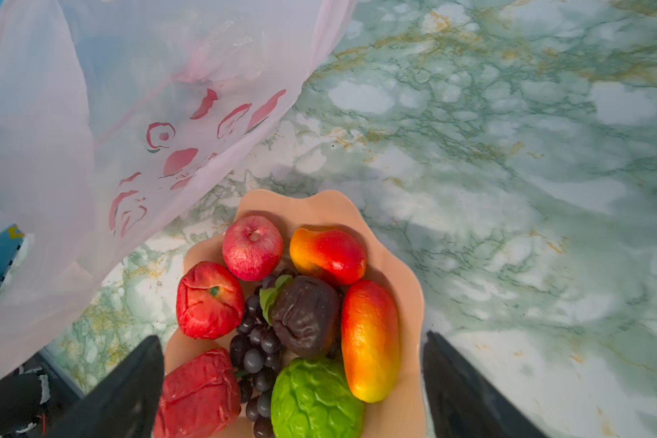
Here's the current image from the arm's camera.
Which side of the mangoes is its near side to the gripper, left or right, as the camera sees it?
Answer:
left
Which side of the green fruit near column 314, row 407, right or left in the image, would need padding to protect it from a sideways knock against the red fruits?
Answer:
left
Should the operator aim the camera further right or left to push the red fruits out of the frame sooner?
Answer:
right
If paint floods the photo upward from the bottom, does the green fruit near column 314, row 407 stay clear of it longer than the red fruits?
Answer:
no
